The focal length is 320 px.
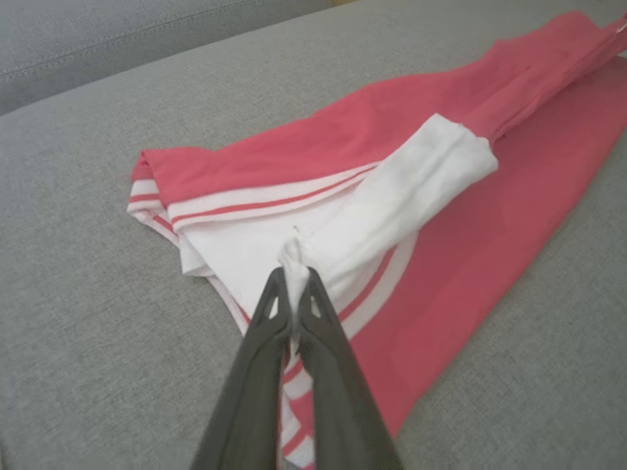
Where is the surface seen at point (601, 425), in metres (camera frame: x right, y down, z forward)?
(0.138, 0.091, 0.149)

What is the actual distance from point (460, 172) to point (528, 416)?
11.6cm

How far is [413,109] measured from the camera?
205 millimetres

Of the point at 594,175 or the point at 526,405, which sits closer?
the point at 526,405

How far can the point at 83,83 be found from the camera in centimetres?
35.7

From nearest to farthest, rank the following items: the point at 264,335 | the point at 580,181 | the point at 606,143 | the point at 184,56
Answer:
the point at 264,335 → the point at 580,181 → the point at 606,143 → the point at 184,56

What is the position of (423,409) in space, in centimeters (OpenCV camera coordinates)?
(4.9, 7.7, 14.0)

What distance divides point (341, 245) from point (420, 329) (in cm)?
6.2

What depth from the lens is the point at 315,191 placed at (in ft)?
0.54

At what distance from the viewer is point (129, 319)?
0.467 feet

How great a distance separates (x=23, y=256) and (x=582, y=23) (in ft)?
1.59

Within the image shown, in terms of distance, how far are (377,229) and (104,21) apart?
44.1 cm

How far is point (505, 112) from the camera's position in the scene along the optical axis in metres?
0.20

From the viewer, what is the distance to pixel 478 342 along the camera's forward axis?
158mm

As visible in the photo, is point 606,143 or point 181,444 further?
point 606,143

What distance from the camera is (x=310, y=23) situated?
0.33m

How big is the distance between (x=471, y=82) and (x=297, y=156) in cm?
13.8

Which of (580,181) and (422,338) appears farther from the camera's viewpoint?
(580,181)

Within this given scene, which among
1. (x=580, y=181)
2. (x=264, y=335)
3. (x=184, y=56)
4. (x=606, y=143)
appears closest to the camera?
(x=264, y=335)

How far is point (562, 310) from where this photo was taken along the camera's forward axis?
0.17 m

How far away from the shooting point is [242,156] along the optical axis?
175 millimetres

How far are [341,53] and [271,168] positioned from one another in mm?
175

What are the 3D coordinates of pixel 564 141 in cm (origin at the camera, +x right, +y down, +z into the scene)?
(17.4, -6.5, 22.9)
